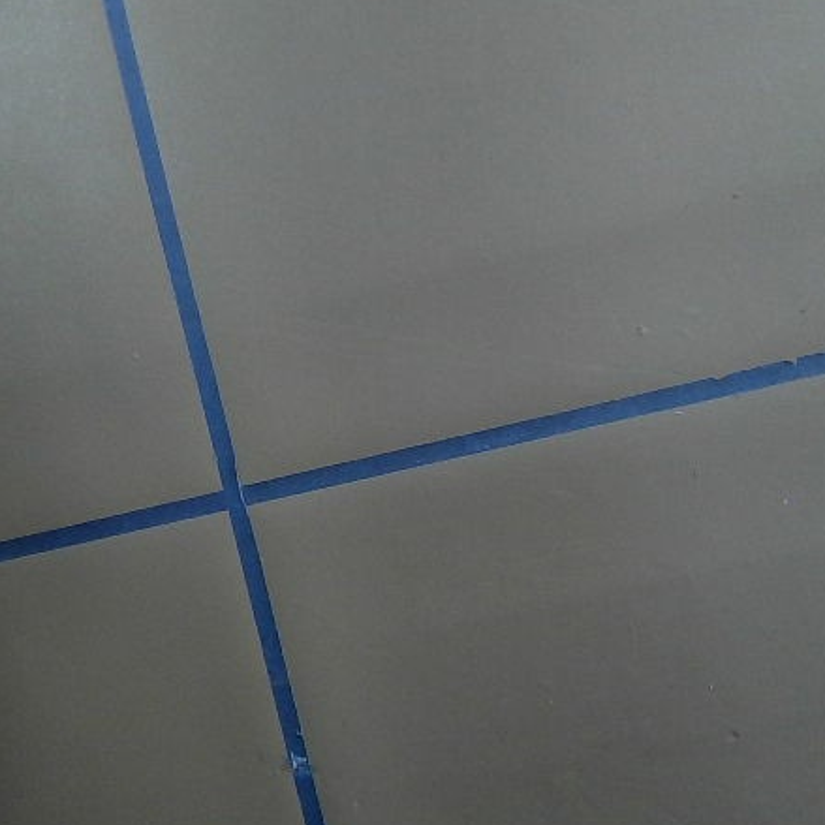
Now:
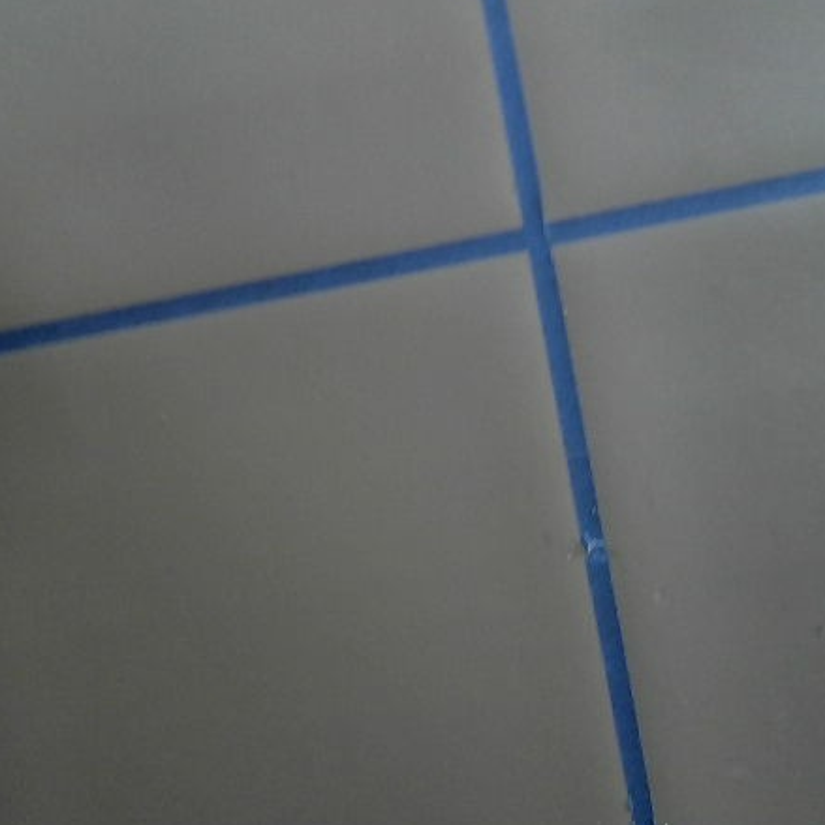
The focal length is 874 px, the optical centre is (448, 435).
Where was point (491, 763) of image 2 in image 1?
out of view
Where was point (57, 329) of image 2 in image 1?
out of view
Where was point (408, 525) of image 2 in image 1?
[143, 743]
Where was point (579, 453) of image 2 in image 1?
[281, 681]
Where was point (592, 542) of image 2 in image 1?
[297, 759]
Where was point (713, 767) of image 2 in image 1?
out of view
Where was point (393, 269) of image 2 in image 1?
[120, 528]
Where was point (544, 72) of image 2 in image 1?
[231, 363]
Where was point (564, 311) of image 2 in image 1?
[261, 559]
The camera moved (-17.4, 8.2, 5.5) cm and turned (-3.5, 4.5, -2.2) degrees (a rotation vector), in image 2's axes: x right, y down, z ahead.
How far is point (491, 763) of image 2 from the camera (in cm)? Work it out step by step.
Match in image 1: out of view, so can't triangulate
Estimated depth ≈ 38.5 cm
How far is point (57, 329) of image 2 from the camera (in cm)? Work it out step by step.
Match in image 1: out of view, so can't triangulate
Estimated depth ≈ 37.3 cm
